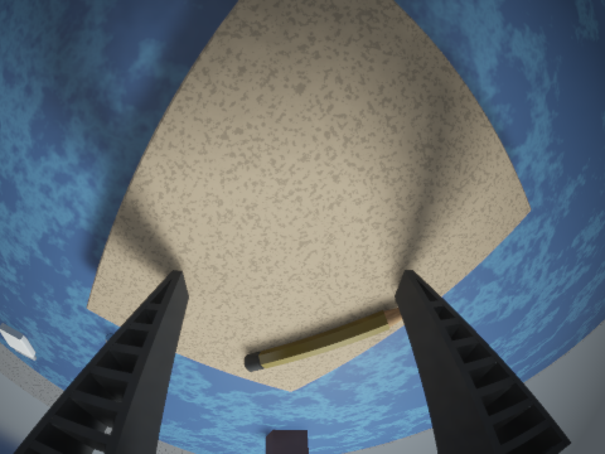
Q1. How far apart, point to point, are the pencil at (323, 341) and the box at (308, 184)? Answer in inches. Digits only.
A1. 2.9

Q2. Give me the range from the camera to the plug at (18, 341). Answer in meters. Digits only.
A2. 0.148

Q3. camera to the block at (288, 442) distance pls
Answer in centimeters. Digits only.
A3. 26.7

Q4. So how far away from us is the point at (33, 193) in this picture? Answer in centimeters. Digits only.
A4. 8.9

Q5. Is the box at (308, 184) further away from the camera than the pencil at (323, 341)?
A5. no

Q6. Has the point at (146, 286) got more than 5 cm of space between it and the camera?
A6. yes

